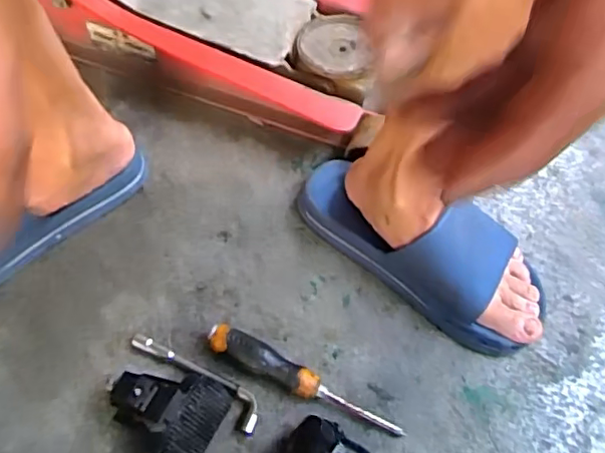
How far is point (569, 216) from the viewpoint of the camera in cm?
66.1

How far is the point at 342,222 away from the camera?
612mm

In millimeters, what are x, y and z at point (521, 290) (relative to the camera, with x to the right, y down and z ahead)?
(217, 63, 574)

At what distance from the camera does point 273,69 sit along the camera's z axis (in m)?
0.685

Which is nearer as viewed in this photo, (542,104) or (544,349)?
(542,104)

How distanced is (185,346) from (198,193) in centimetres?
18.2

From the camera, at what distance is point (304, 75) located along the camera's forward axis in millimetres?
695

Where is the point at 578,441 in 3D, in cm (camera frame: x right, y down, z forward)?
(24.9, 19.5, 52.4)

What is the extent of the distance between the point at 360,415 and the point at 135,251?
28.7cm

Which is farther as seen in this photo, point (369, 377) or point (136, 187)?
point (136, 187)

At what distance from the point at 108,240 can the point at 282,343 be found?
0.718 ft

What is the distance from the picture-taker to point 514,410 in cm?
53.7

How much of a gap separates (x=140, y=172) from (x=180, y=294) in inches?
6.28

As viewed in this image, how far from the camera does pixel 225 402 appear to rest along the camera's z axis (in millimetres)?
512

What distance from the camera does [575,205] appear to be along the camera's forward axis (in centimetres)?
67.2

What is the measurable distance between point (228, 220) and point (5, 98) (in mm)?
424

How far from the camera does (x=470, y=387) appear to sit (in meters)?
0.552

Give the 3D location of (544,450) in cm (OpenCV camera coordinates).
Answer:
(21.6, 20.0, 51.7)

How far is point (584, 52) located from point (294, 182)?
0.548m

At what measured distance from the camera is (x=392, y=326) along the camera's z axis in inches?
22.90

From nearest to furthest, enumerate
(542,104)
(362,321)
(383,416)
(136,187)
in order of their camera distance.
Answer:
(542,104)
(383,416)
(362,321)
(136,187)

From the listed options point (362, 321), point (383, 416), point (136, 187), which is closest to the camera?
point (383, 416)
